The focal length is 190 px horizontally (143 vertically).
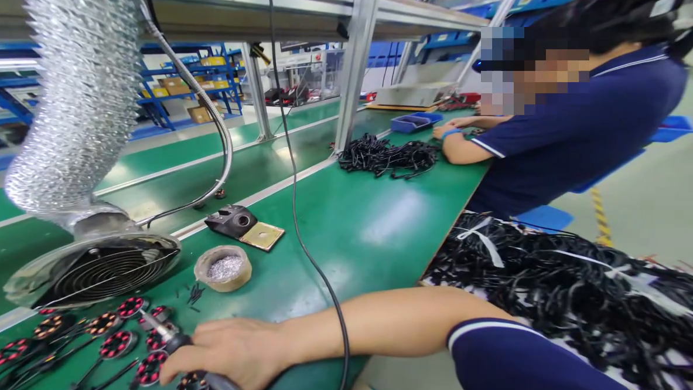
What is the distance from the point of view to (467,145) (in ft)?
2.40

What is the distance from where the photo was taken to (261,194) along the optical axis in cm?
48.9

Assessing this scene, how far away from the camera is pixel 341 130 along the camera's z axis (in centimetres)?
67.8

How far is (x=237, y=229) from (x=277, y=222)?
0.328 feet

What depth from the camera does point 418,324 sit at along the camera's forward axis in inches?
9.47

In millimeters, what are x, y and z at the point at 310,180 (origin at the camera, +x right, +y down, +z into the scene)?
(-112, -61, 586)

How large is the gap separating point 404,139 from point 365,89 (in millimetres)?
1379

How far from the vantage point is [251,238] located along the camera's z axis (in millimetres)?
349

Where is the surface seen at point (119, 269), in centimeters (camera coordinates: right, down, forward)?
(-31.0, 14.1, 17.2)

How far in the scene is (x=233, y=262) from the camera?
300 mm

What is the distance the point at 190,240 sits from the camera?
324mm

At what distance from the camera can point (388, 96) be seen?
1.52m

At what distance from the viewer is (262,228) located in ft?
1.23

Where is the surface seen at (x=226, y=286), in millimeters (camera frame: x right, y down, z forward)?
(-178, 189, 240)

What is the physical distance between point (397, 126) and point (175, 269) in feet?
3.72
